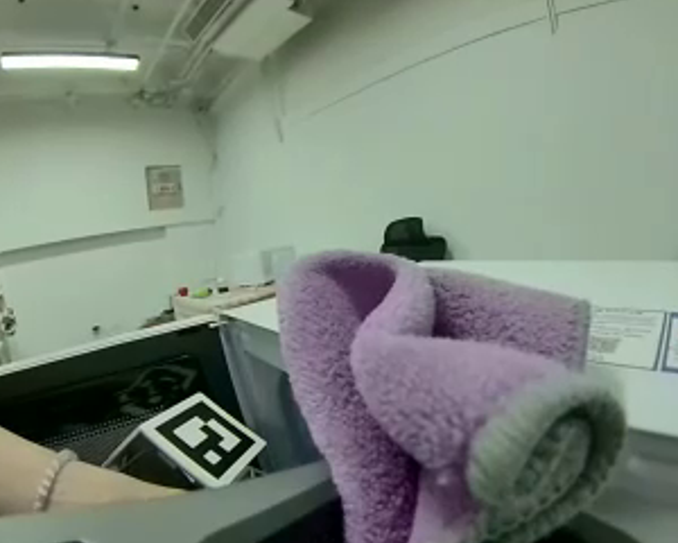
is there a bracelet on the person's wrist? yes, a beaded one
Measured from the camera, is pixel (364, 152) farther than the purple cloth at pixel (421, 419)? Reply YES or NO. YES
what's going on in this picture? a fuzzy purple cloth with a grey edge is held up close to the camera in a white-walled room, with someone's arm and a black and white marker off to the left.
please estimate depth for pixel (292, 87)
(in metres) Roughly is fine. 3.1
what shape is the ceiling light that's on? it's a long, thin bar.
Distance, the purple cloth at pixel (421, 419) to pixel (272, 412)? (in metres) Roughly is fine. 0.3
